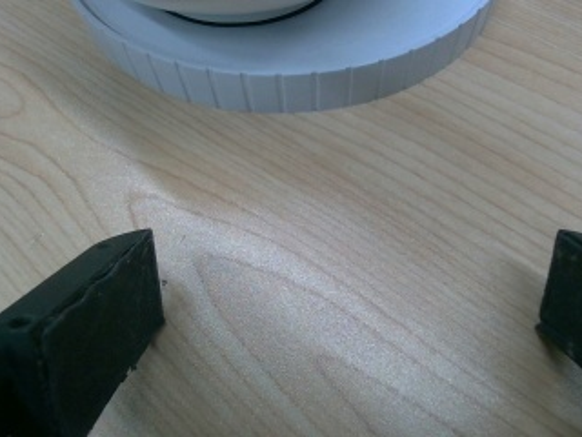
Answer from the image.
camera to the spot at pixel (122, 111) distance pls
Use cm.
12.8

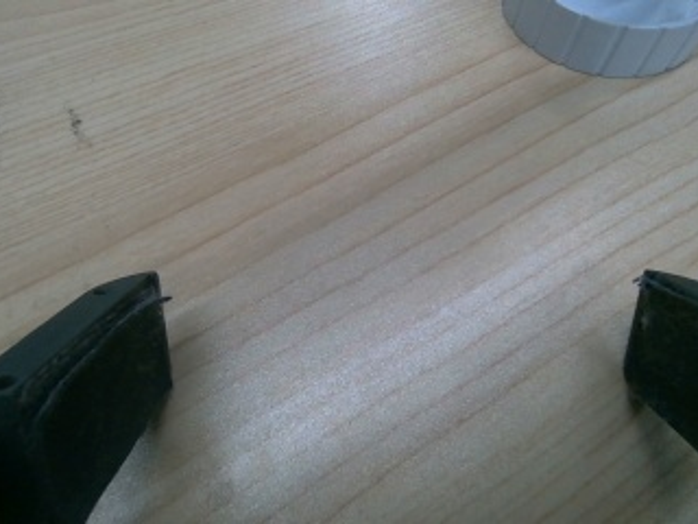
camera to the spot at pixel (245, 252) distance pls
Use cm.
10.9

